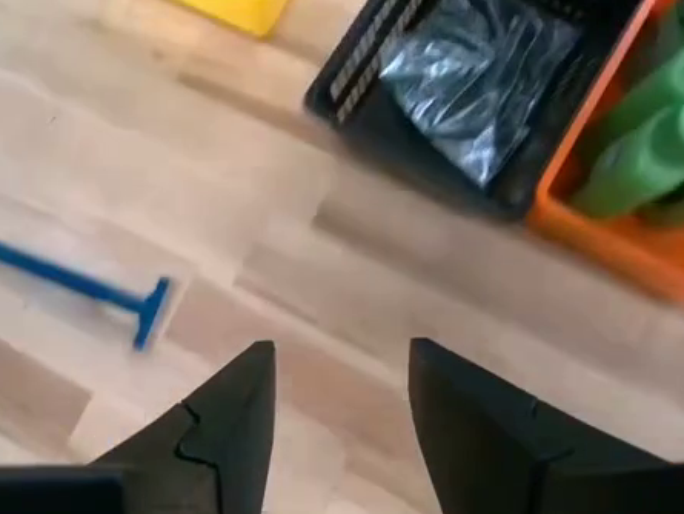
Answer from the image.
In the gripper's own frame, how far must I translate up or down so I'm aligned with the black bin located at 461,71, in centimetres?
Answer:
6.2 centimetres up
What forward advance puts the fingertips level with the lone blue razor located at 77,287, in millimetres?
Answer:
Approximately 154 millimetres
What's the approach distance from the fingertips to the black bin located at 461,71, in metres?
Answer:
Approximately 0.186 metres
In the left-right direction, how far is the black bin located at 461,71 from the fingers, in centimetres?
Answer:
7.4 centimetres right
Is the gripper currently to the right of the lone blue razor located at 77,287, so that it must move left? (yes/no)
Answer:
Yes
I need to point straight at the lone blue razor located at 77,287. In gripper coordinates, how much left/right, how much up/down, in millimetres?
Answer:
133 millimetres left, then 48 millimetres down
